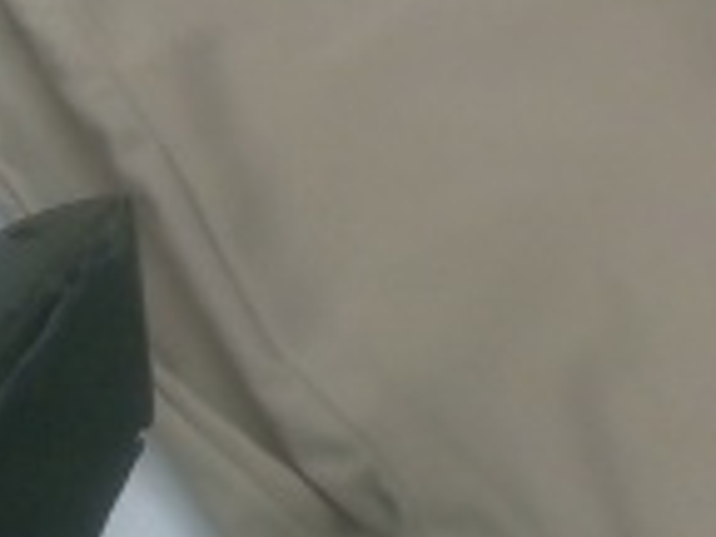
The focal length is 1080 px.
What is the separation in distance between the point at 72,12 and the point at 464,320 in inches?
3.88

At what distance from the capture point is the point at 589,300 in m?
0.185

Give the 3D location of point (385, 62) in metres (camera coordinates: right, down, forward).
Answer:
(0.006, -0.041, 0.214)

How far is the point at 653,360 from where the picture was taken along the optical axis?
178 millimetres

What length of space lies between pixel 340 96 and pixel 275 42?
19 millimetres

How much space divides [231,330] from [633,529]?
6.9 cm

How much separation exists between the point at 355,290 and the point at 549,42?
76 mm

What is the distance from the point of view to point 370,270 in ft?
0.607

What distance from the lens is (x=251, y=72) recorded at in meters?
0.209

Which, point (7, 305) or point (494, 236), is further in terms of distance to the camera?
point (494, 236)

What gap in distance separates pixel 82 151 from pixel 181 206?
0.022 metres

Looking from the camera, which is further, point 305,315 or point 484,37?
point 484,37

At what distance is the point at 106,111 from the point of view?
0.199 m

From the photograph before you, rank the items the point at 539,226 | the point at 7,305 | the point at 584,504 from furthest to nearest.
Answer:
the point at 539,226, the point at 584,504, the point at 7,305

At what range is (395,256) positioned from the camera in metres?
0.187

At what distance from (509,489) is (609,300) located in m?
0.040

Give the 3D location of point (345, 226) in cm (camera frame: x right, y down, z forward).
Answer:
(-0.2, -0.8, 19.0)

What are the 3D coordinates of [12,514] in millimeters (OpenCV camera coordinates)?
(-23, 16, 76)

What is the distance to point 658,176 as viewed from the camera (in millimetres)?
203

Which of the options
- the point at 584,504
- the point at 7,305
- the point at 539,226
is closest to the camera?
the point at 7,305

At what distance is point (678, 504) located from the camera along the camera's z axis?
164 millimetres

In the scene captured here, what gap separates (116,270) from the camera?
0.314 ft

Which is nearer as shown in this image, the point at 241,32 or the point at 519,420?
the point at 519,420
